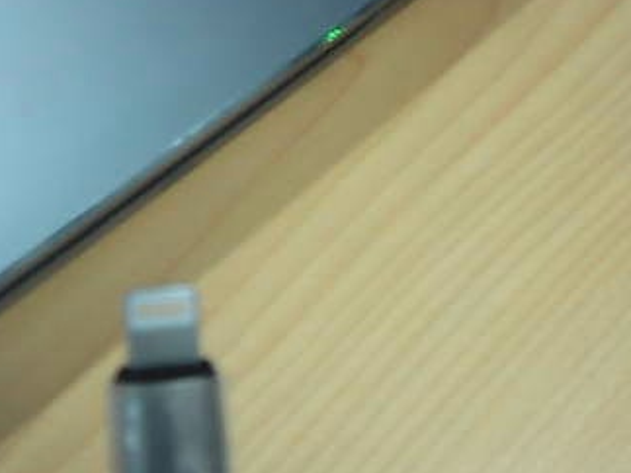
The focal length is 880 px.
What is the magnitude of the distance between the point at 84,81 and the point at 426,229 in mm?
79

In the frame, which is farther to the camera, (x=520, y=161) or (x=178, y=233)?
(x=520, y=161)

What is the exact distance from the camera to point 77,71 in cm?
17.5

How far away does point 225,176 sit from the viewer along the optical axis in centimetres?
19.4

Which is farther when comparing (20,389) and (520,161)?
(520,161)

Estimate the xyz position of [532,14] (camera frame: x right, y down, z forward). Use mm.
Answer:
(57, -58, 240)

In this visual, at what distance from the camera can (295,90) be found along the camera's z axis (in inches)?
8.02

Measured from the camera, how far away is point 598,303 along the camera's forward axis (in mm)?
199

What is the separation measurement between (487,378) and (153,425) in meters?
0.12

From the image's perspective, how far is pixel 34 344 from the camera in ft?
0.54

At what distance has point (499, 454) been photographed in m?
0.18

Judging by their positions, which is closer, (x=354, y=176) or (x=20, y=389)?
(x=20, y=389)

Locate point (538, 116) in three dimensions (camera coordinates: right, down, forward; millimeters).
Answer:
(55, -29, 223)

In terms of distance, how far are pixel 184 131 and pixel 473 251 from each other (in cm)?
7.0

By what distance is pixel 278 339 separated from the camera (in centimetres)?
17.8

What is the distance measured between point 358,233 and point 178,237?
0.04 m

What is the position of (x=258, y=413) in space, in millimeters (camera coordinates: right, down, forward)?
(-11, 34, 169)

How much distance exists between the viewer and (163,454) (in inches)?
2.99

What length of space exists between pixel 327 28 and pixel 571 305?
81 millimetres

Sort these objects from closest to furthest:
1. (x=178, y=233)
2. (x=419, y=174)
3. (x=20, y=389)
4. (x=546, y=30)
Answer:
1. (x=20, y=389)
2. (x=178, y=233)
3. (x=419, y=174)
4. (x=546, y=30)

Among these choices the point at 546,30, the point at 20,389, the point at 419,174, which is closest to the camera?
the point at 20,389

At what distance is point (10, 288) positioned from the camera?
0.16m

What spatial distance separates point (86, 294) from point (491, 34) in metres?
0.12
